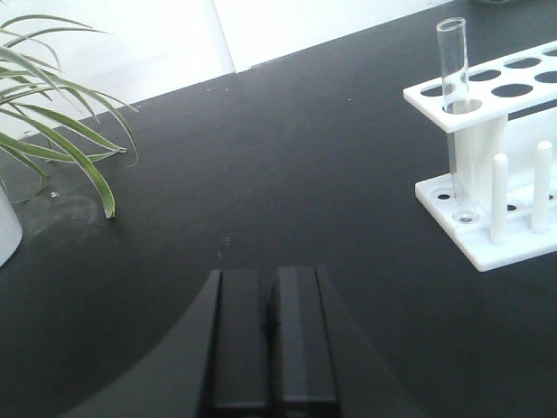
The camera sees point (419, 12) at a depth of 81.7 cm.
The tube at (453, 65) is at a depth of 27.1 cm.
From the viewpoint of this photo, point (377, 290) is 30.6 cm away.
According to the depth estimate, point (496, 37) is 62.6 cm from the camera.
